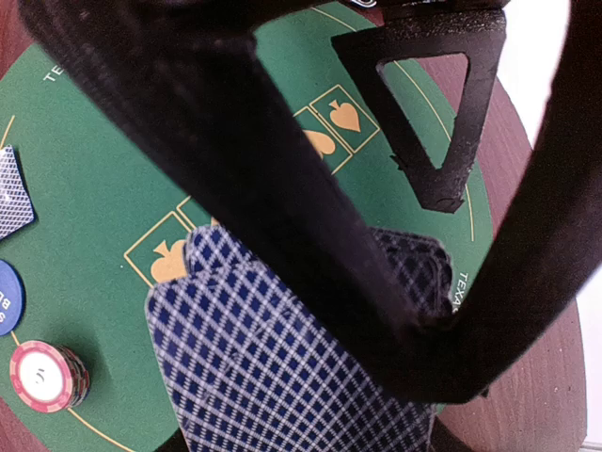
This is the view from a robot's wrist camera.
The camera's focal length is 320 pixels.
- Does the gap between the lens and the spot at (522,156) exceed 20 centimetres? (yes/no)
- Yes
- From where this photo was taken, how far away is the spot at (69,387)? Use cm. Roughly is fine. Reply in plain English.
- The spot at (69,387) lies at roughly 12 centimetres from the camera.
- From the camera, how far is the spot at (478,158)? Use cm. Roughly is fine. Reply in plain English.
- The z-distance from the camera to the spot at (478,158) is 33 centimetres.
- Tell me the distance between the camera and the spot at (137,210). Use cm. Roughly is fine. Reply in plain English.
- The camera sees the spot at (137,210) at a depth of 18 centimetres.
